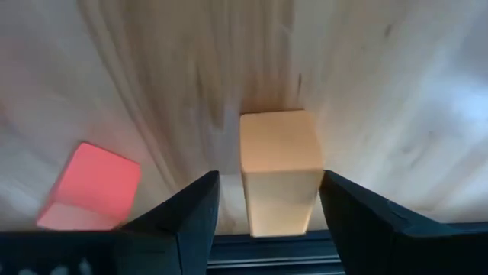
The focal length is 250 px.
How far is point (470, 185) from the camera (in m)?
0.165
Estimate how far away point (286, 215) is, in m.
0.107
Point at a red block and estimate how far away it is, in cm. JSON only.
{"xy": [90, 187], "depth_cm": 10.4}
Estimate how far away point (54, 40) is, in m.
0.081
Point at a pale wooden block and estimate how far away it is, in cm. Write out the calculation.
Position in the image: (278, 179)
Opposite edges: (241, 176), (323, 170)
Size in pixels = √((323 − 241)² + (176 − 170)²) = 82 px
Real size ≈ 2.9 cm
Depth = focal length × real size / size in pixels = 250 × 2.9 / 82 = 8.8 cm
